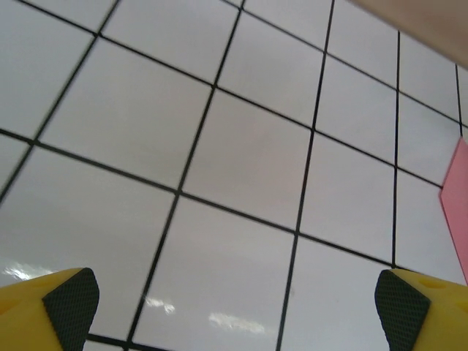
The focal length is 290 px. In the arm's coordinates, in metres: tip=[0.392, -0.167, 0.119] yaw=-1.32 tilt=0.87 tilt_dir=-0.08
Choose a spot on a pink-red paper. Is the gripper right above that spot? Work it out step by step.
Pink-red paper: pixel (454, 193)
Going straight down, the gripper lands at: (175, 280)
Gap right in the image ≈ 0.292 m
Gap up in the image ≈ 0.089 m
Image right, in the arm's axes = (cos(yaw), sin(yaw)) = (cos(-1.32), sin(-1.32)) = (0.248, -0.969)
Image up, in the arm's axes = (-sin(yaw), cos(yaw)) = (0.969, 0.248)
Move = gap right × image right + gap up × image up = 0.292 × (0.248, -0.969) + 0.089 × (0.969, 0.248) = (0.159, -0.261) m
Goal = tip + move = (0.392, -0.167) + (0.159, -0.261) = (0.551, -0.428) m
Distance to move = √(0.159² + (-0.261)²) = 0.306 m
Lined up (within 0.02 m)? 0.306 ≥ 0.02, so no
